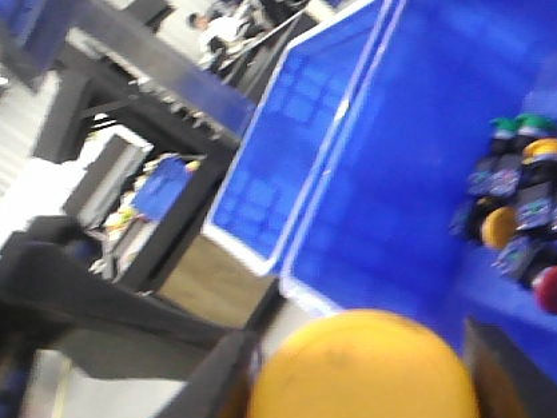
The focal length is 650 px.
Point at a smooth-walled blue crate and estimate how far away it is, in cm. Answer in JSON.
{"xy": [289, 139], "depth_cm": 102.9}
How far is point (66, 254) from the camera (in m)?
0.196
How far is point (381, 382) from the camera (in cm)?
9.8
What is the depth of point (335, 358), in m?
0.100
